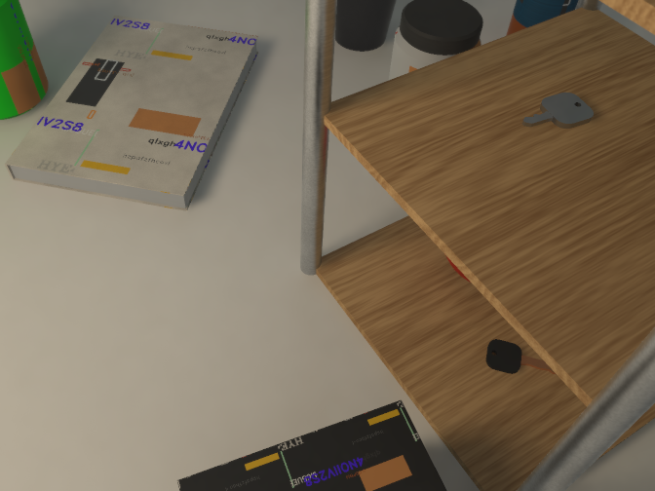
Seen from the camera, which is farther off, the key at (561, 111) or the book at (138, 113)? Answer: the book
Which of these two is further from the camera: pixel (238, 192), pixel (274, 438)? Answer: pixel (238, 192)
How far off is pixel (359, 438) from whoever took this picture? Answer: 34.1 cm
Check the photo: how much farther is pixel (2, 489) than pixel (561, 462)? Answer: 9.4 cm
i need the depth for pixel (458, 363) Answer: 45.0 cm
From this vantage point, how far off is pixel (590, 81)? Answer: 40.8 cm
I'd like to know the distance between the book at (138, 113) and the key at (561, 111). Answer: 37.2 cm
